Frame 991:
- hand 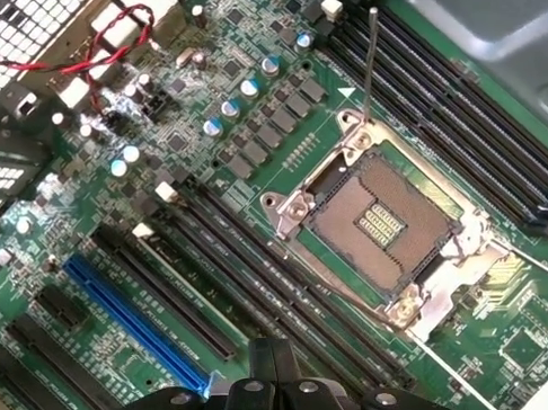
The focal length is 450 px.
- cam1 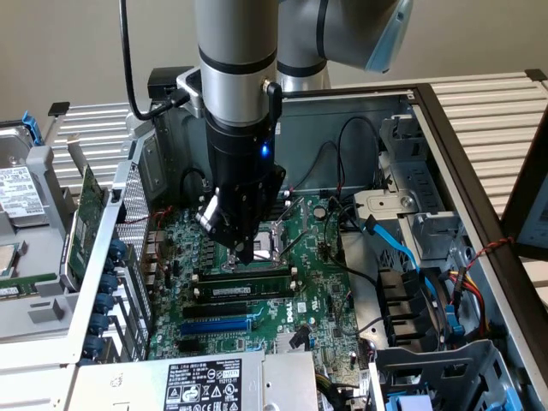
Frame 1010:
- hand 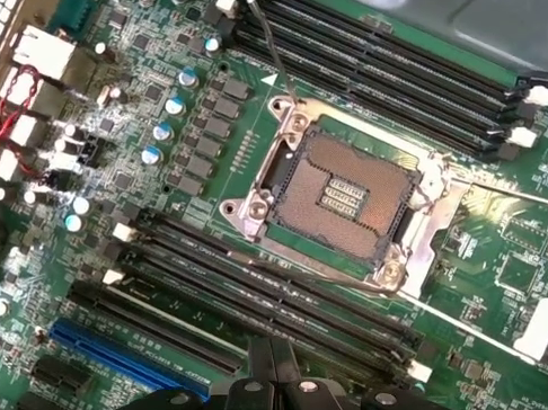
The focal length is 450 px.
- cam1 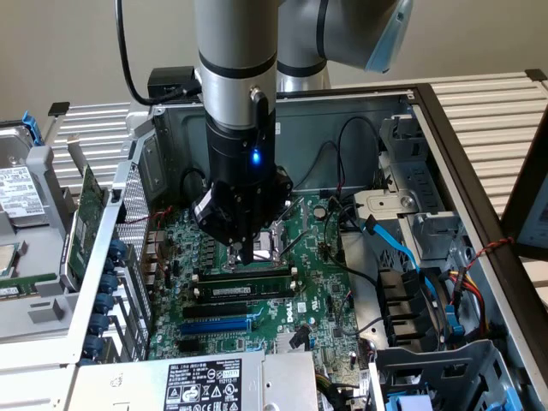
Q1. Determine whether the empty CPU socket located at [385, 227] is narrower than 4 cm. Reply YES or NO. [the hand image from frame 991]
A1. NO

